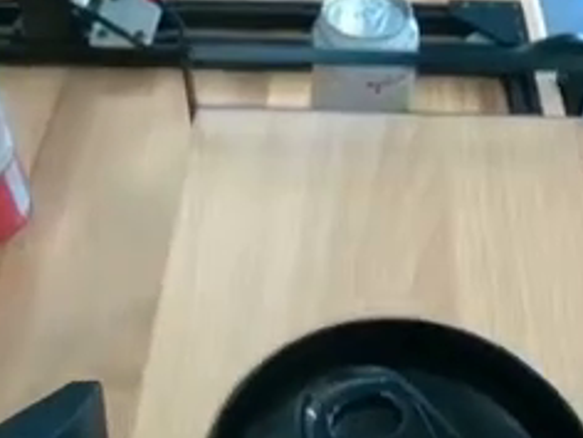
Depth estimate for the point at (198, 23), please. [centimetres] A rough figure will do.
69 centimetres
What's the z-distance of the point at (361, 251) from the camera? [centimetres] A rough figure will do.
34 centimetres
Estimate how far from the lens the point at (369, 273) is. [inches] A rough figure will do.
13 inches
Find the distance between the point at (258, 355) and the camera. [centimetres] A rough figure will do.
30 centimetres
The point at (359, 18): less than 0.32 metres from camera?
No
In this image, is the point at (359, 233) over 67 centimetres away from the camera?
No
